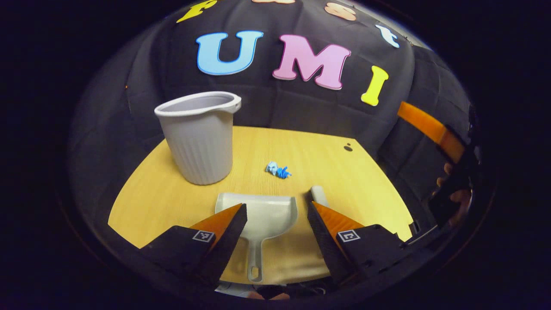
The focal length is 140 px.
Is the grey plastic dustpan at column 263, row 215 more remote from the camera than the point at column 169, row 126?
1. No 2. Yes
2
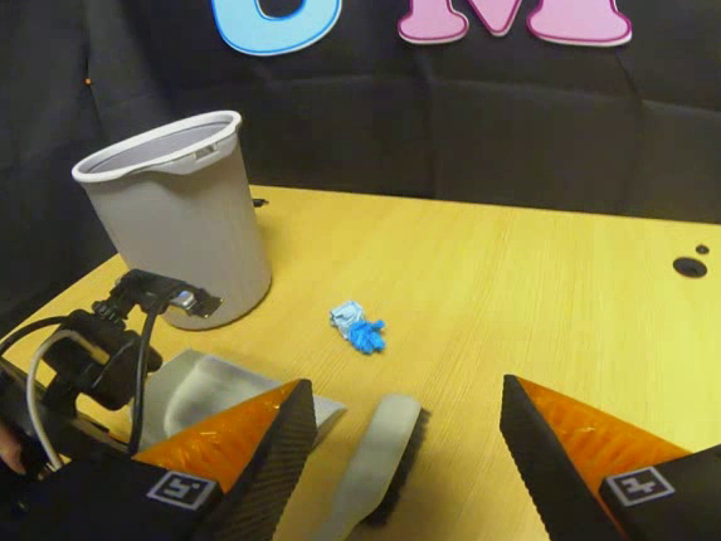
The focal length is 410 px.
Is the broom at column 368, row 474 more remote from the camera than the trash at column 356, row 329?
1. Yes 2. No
2
